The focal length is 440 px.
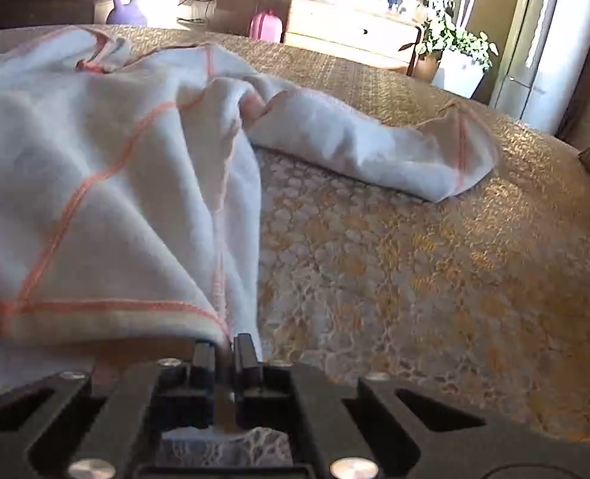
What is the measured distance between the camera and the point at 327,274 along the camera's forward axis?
260 mm

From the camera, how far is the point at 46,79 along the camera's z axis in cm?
35.6

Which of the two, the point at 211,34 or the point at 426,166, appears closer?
the point at 426,166

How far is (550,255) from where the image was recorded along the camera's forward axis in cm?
34.7

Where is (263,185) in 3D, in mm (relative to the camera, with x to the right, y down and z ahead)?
(-23, -40, 323)

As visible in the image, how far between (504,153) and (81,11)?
71.75 inches

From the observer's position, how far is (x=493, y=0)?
1.51 meters

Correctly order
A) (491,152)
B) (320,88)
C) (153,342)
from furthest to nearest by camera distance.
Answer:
(320,88)
(491,152)
(153,342)

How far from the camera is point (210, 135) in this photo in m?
0.30

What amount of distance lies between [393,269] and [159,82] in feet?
0.75

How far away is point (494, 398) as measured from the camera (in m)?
0.21

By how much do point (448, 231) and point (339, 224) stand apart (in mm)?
93

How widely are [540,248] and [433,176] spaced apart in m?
0.12

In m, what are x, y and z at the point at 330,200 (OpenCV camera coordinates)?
(0.027, -0.028, 0.327)

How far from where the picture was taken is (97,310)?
5.59 inches

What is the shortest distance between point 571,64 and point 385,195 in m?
1.63

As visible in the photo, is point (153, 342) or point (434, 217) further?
point (434, 217)

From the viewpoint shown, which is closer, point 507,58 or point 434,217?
point 434,217

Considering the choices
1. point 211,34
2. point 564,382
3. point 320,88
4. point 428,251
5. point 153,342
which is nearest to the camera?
point 153,342

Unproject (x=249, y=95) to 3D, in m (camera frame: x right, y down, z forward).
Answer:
(-0.035, -0.119, 0.351)

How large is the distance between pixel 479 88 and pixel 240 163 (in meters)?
1.76

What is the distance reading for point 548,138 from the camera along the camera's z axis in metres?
0.66

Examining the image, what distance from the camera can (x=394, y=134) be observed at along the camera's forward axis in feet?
1.31
